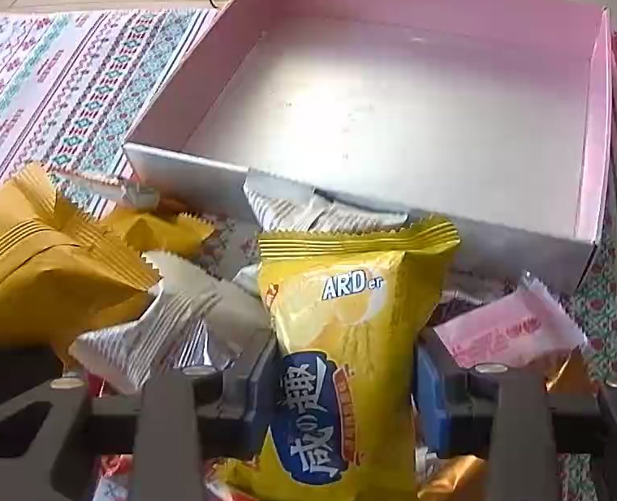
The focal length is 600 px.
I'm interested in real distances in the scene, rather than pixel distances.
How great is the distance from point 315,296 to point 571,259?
6.67 inches

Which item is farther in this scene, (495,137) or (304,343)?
(495,137)

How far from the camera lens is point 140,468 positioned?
0.226 feet

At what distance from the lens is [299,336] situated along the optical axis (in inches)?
5.43

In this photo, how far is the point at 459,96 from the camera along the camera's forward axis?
0.373 meters

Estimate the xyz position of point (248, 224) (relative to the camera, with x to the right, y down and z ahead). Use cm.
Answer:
(-3.3, -1.4, 33.8)

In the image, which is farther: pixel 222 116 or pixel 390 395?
pixel 222 116

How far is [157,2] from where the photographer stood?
109.6 cm

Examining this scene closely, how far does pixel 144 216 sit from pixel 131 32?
0.237 metres

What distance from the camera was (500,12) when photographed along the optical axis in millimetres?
378

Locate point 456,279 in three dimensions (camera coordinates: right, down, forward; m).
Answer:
(0.074, 0.015, 0.299)

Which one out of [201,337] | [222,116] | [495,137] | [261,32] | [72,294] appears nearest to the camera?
[72,294]

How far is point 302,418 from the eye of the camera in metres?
0.128

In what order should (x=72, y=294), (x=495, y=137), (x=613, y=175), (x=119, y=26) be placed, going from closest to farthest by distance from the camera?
(x=72, y=294) → (x=613, y=175) → (x=495, y=137) → (x=119, y=26)

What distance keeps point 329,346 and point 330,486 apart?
3.1 cm

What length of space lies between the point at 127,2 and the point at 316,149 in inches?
37.27

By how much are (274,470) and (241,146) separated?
274mm

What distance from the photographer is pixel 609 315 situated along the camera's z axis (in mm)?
274

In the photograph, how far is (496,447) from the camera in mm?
73

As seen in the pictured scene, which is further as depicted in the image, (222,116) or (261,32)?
(261,32)

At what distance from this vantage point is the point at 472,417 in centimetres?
9.6

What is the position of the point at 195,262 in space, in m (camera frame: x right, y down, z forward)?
(-0.062, 0.007, 0.328)

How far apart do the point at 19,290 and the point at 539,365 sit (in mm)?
203
